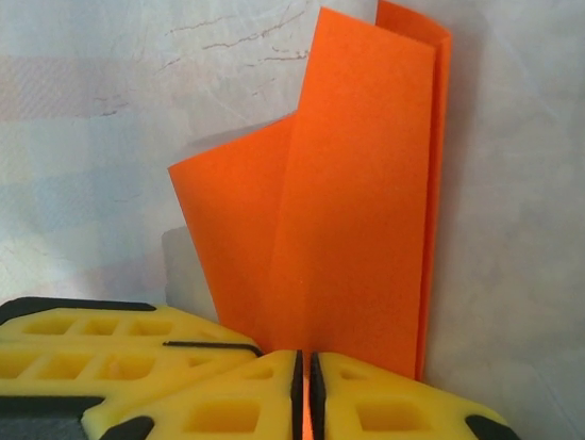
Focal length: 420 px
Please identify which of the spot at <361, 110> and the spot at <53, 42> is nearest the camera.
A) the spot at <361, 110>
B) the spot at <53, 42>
A
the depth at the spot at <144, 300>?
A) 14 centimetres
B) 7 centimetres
A
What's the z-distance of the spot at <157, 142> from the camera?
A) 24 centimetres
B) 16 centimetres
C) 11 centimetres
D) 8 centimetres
C
